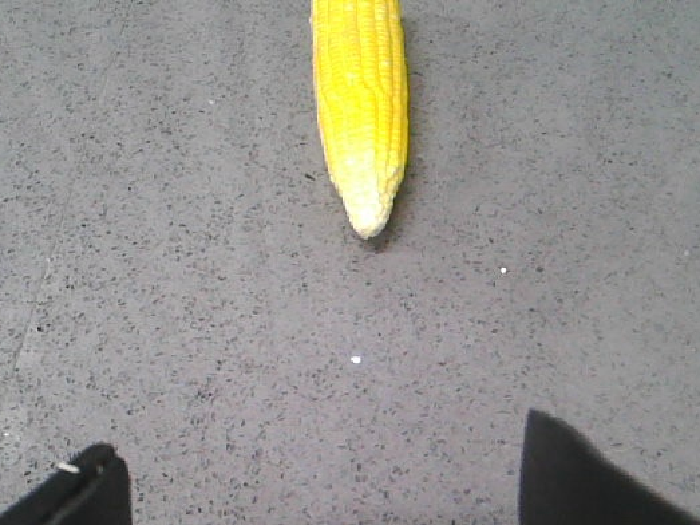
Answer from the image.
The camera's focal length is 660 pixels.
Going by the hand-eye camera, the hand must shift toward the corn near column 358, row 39 up.
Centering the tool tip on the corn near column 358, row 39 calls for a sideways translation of 1.6 centimeters to the right.
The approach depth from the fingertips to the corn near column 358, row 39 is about 27.1 centimeters.
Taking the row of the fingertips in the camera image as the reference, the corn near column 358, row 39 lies above it.
